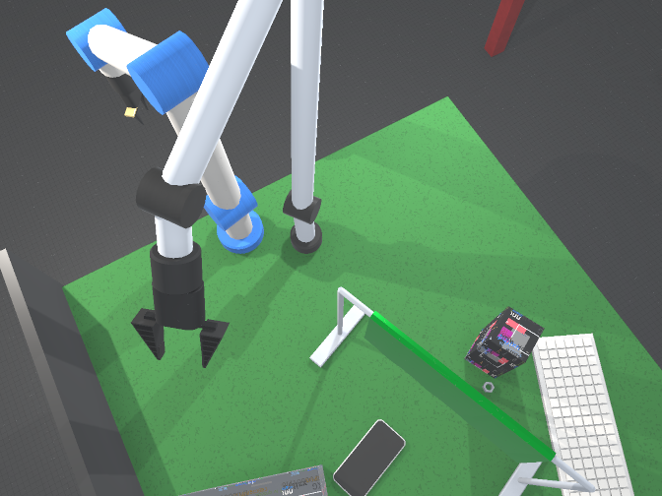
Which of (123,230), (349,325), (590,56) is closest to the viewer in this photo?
(349,325)

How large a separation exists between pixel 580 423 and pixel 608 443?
60 mm

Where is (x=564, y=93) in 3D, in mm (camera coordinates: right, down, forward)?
(951, -631, 2203)

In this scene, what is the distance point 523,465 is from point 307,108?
776mm

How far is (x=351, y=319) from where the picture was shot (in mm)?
1139

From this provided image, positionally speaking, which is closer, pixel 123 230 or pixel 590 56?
pixel 123 230

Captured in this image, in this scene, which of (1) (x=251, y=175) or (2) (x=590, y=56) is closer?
(1) (x=251, y=175)

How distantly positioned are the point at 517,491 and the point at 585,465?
0.459 ft

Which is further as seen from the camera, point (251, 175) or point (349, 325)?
point (251, 175)

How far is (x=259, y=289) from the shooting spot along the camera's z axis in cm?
117.6

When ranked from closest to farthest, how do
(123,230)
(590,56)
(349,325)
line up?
(349,325)
(123,230)
(590,56)

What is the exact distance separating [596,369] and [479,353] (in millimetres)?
263

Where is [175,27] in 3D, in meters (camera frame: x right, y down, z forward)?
(-0.675, -0.962, 2.348)

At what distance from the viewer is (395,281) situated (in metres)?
1.18

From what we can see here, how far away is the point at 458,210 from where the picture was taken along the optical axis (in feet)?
4.08

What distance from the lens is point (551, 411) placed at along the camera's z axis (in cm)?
106.5

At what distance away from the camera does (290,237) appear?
1221mm

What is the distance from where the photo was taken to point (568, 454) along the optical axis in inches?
40.71

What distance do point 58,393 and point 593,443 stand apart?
0.98 metres

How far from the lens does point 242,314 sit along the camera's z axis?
3.795 feet

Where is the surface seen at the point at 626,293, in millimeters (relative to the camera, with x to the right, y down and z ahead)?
(1030, 160, 1893)

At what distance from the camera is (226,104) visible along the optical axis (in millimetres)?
591

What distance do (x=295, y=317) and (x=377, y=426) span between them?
27.9 cm
